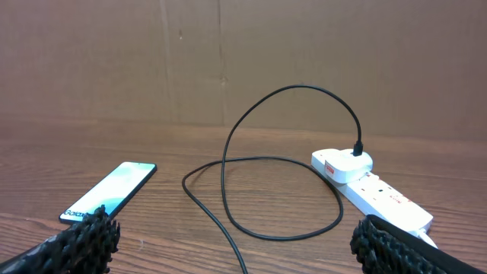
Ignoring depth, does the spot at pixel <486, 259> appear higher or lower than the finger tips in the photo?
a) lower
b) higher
a

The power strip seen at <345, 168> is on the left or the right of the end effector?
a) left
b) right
b

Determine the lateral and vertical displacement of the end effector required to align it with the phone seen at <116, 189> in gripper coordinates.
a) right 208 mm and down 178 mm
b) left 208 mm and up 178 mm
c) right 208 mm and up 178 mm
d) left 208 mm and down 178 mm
d

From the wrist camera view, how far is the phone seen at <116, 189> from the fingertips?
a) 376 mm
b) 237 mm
a

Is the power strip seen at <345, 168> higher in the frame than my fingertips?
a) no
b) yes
b

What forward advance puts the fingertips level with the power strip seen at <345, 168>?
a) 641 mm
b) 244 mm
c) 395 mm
b

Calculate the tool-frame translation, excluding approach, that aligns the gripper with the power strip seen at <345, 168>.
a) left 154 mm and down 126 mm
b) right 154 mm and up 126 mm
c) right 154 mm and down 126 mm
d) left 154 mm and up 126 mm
c

